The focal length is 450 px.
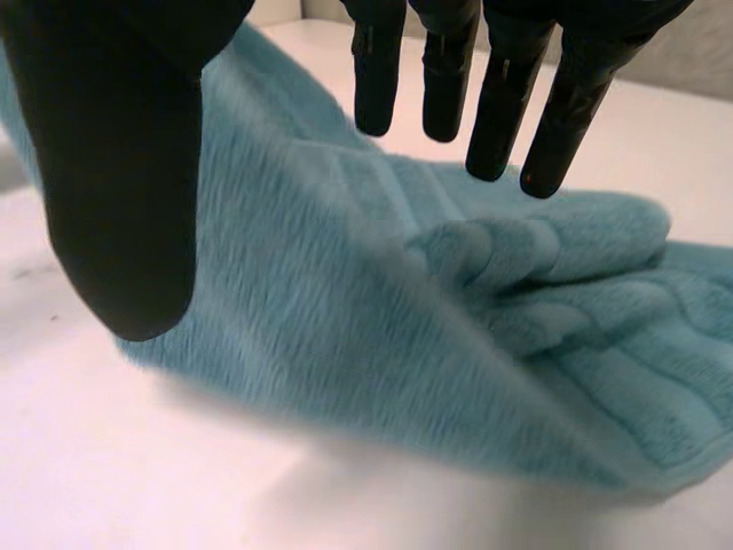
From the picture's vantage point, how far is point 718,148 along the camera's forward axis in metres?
0.464

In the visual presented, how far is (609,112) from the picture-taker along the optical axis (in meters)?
0.535

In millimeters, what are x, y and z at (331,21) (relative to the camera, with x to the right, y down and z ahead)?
(-62, -503, 902)

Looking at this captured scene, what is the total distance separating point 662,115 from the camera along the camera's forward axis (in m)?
0.520

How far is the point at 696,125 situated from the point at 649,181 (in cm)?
13.8

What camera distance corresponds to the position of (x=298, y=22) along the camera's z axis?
2.956ft

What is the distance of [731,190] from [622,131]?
5.15 inches

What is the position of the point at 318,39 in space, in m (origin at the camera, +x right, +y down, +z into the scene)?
(-0.078, -0.418, 0.809)

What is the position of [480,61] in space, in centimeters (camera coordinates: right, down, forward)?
(17.9, -31.9, 68.1)

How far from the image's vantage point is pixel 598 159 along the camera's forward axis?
469 millimetres

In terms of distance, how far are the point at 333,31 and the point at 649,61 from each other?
20.98 inches

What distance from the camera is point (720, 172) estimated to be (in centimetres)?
43.4

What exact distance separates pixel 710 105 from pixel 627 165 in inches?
7.07

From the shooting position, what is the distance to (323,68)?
711mm

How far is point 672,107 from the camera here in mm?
531

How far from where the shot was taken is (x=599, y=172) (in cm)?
45.2
